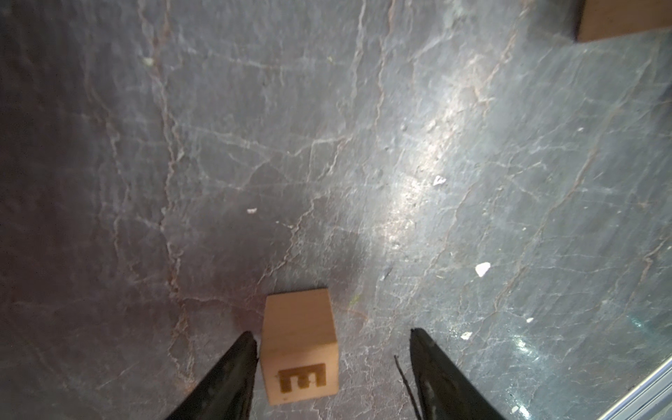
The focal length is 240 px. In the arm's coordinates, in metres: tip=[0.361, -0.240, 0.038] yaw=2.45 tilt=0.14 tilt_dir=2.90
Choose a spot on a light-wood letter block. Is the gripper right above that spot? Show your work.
Light-wood letter block: pixel (299, 344)
Spot straight below the gripper: (333, 341)
Error right in the image ≈ -0.013 m
Error up in the image ≈ 0.003 m
Image right, in the arm's axes = (cos(yaw), sin(yaw)) = (cos(2.45), sin(2.45)) = (-0.770, 0.638)
Image up, in the arm's axes = (-sin(yaw), cos(yaw)) = (-0.638, -0.770)
Move = error right × image right + error up × image up = -0.013 × (-0.770, 0.638) + 0.003 × (-0.638, -0.770) = (0.008, -0.011) m
New position = tip + move = (0.361, -0.240) + (0.008, -0.011) = (0.369, -0.251) m
Distance to move = √(0.008² + (-0.011)²) = 0.014 m
Lined up (within 0.02 m)? 0.014 < 0.02, so yes
